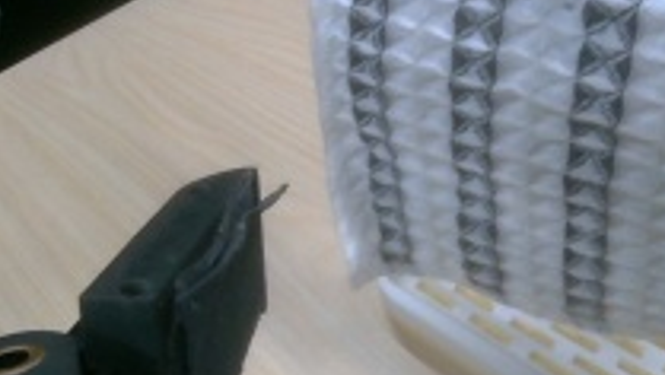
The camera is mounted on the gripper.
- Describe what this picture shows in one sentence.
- A white textured cloth with dark grey stripes hangs over a pale slotted basket-like object on a light wood-grain surface, with a dark gripper finger at the lower left.
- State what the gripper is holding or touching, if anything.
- The visible gripper finger doesn't appear to be holding or touching anything.
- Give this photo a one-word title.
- Cloth
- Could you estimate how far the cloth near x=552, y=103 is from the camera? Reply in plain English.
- About 0.173m from the camera.
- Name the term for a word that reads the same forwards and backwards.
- A palindrome
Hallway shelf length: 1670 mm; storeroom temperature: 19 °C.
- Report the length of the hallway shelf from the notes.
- The hallway shelf is 1670 mm long.
